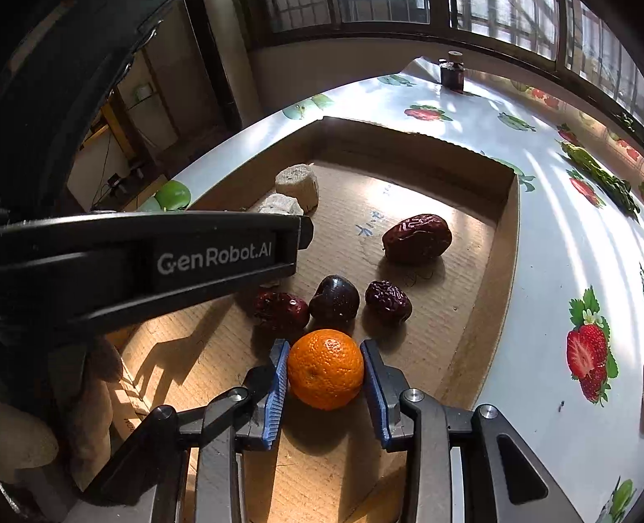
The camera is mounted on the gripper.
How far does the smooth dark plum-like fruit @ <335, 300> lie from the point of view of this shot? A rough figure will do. 13 centimetres
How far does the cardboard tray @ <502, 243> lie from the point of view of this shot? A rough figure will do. 14 centimetres
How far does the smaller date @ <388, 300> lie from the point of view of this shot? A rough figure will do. 13 centimetres
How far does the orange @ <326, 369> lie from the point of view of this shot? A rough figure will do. 9 centimetres
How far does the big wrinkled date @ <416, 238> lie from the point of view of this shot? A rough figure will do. 14 centimetres
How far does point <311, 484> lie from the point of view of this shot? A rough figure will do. 9 centimetres
